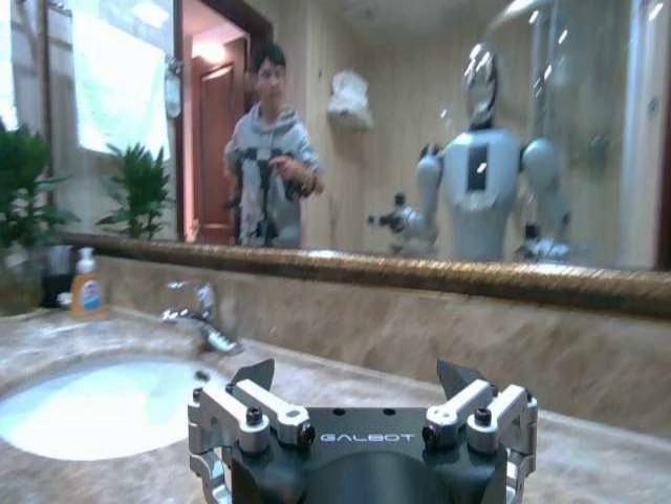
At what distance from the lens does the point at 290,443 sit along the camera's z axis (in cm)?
12.1

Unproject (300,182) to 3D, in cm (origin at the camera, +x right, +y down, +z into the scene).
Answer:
(-17.6, -27.1, 163.5)

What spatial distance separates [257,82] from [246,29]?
816mm

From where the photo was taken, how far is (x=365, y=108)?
2541 millimetres

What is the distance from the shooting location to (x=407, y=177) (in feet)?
8.563

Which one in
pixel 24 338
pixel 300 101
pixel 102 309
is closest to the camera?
pixel 24 338

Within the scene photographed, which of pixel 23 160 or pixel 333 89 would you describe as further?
pixel 333 89

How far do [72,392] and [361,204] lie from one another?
2275 millimetres

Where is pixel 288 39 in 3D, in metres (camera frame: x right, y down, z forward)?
(-0.326, -1.106, 2.303)

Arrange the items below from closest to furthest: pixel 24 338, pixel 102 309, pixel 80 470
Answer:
pixel 80 470, pixel 24 338, pixel 102 309

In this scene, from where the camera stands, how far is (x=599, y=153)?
1795 mm

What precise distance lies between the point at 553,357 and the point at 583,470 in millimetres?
141

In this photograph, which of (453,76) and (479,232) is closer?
(479,232)

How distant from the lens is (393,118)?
2804mm

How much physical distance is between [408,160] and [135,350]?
2217 mm

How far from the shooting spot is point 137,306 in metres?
1.110

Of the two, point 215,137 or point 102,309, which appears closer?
point 102,309

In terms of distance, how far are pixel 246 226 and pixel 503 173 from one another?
1162mm

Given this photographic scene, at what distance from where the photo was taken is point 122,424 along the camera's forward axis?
0.558 m

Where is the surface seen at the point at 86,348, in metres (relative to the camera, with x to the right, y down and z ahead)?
(-0.599, 0.162, 0.811)

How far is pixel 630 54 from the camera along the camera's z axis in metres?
1.588

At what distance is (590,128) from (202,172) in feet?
7.887

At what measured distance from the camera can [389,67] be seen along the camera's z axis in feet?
9.292
